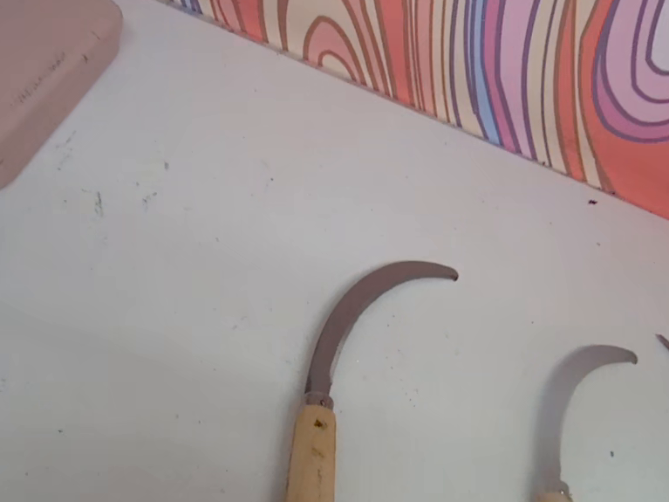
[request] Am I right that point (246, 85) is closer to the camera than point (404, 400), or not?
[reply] No
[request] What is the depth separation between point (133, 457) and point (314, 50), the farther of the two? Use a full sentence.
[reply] The depth gap between point (133, 457) and the farther point (314, 50) is 0.281 m.
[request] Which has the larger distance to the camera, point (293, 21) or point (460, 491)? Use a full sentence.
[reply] Comparing how far point (293, 21) and point (460, 491) are from the camera, the farther is point (293, 21).
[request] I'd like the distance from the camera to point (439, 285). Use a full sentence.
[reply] From the viewpoint of this photo, point (439, 285) is 0.400 m away.
